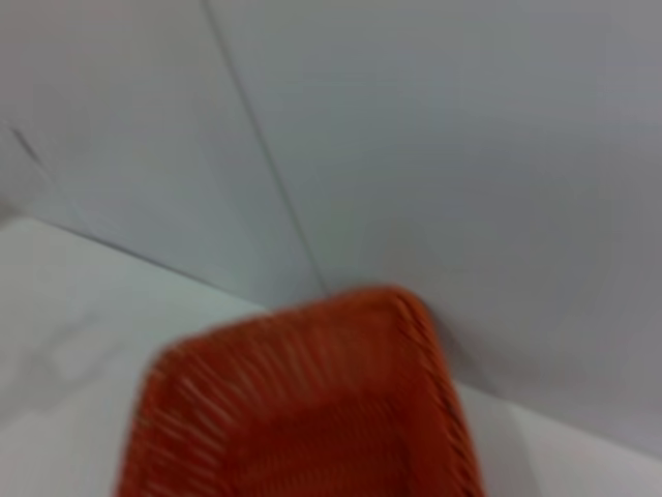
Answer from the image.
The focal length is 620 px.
Is the spot at [149, 303] out past 10 in from the camera? Answer yes or no. Yes
What's the spatial distance between the spot at [149, 303] and the spot at [420, 236] in inches? Reply in plain English. Straight line: 16.3 in.
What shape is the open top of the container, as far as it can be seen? Roughly rectangular with rounded corners
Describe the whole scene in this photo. A reddish-orange basket with slatted or woven-looking sides sits on a white surface, close to pale grey-white panels. The panels have a thin seam running between them. The picture is blurry, and the bottom of the basket is cut off by the edge of the frame.
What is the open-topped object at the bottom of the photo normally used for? Holding or storing small items
From this vantage point, how far off is the orange basket located at [311, 415] in inches? Reply in plain English. The depth is 20.6 in.
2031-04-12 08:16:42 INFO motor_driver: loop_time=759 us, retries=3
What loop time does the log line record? The log line records a loop time of 759 us.
Please determine how far apart the spot at [381, 263] and the orange basket located at [311, 415] are. [inches] Reply in plain English. About 6.4 in apart.
